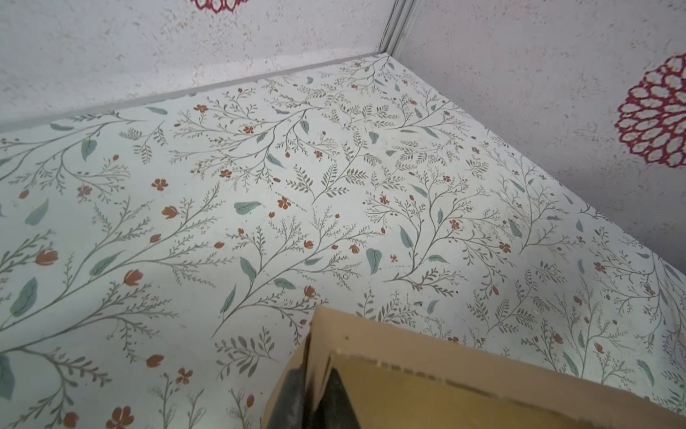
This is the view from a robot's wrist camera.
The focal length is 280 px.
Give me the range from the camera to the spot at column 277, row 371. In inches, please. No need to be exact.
The camera is 9in from the spot at column 277, row 371.
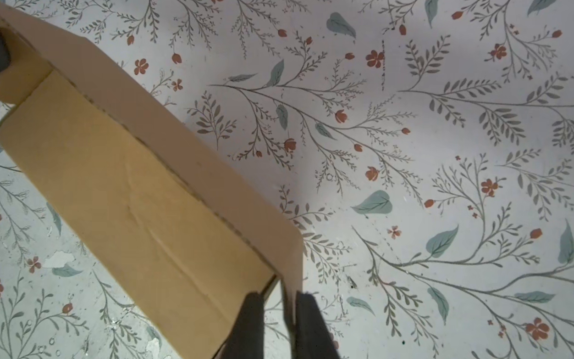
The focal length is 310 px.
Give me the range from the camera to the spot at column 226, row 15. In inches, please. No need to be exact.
The camera is 12in from the spot at column 226, row 15.
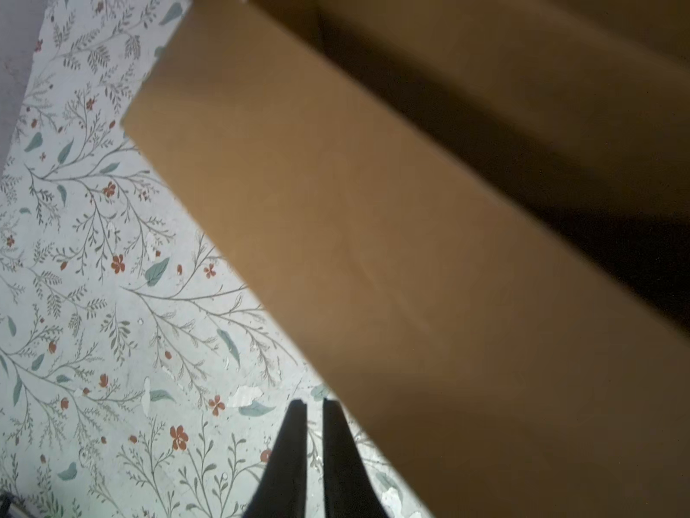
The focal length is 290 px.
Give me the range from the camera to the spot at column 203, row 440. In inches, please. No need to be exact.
The camera is 9in from the spot at column 203, row 440.
